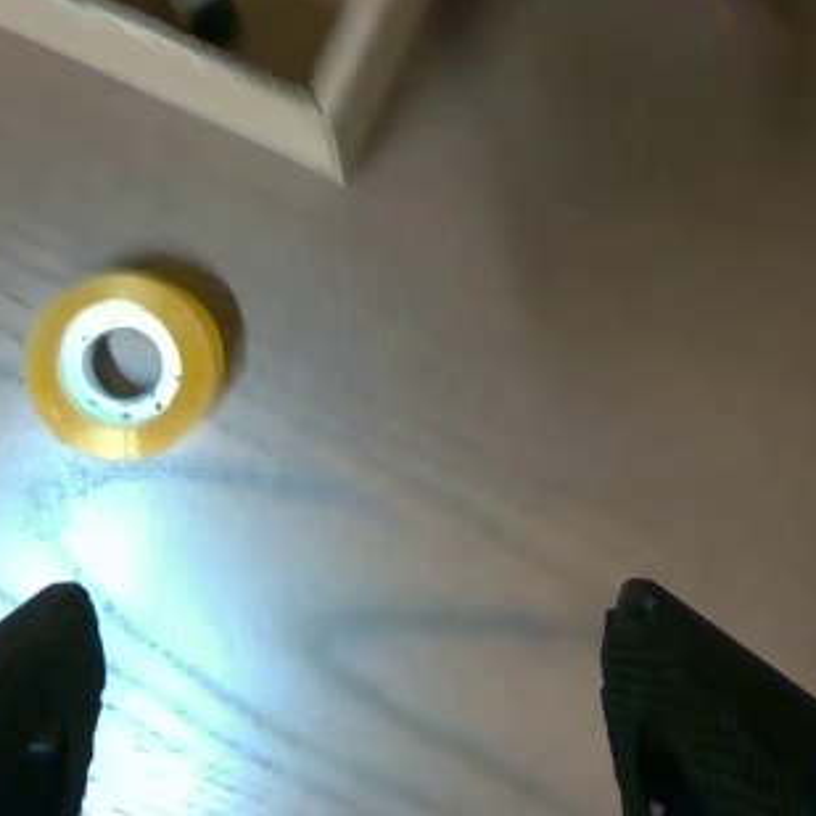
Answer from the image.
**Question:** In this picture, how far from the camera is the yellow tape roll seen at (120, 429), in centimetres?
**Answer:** From where the picture was taken, the yellow tape roll seen at (120, 429) is about 25.2 centimetres away.

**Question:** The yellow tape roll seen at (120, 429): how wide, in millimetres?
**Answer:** Side to side, the width of the yellow tape roll seen at (120, 429) is about 57 millimetres.

